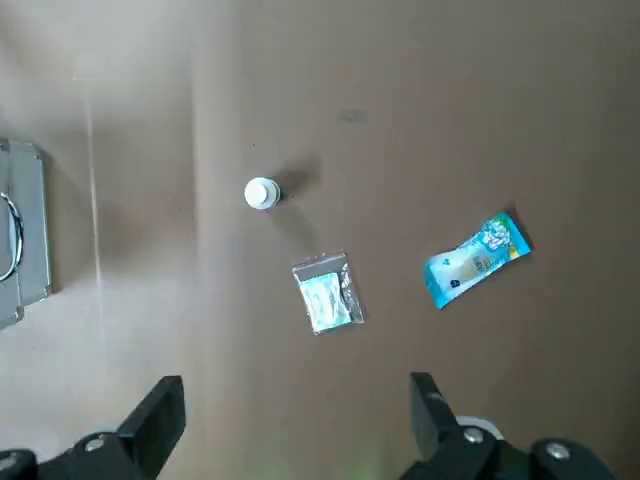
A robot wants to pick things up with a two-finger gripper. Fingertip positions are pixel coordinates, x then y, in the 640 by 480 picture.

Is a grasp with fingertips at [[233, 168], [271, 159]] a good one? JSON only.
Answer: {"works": false, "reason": "misses"}

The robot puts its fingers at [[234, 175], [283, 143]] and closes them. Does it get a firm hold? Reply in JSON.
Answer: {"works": false, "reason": "misses"}

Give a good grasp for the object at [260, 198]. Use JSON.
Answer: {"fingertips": [[240, 193], [281, 193]]}

